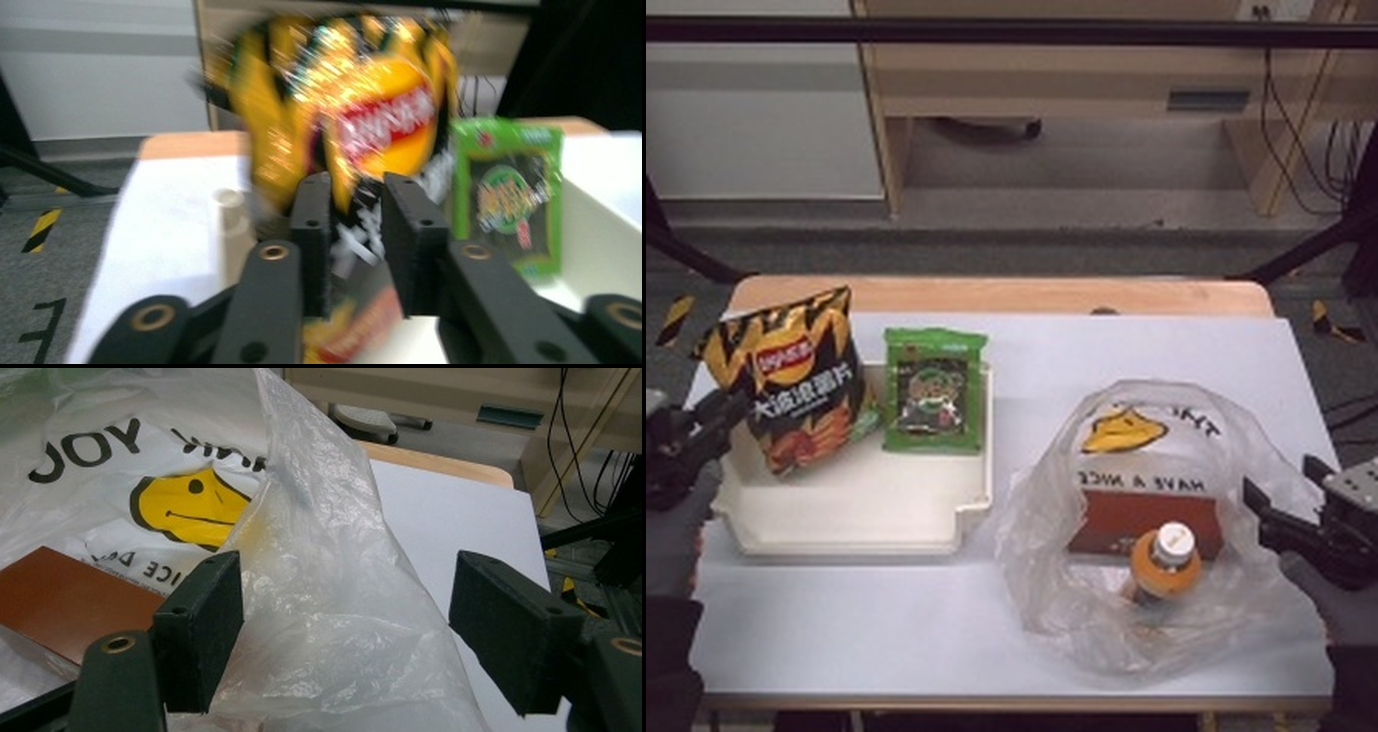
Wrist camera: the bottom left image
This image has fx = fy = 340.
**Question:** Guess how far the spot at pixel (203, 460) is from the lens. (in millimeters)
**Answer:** 225

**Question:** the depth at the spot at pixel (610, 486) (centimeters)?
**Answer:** 137.2

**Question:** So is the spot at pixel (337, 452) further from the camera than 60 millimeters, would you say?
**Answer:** Yes.

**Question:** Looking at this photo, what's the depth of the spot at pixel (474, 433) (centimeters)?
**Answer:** 203.5

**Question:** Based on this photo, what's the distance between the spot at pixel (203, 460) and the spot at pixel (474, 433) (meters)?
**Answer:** 2.169

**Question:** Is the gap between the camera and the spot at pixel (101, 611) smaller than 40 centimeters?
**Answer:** Yes.

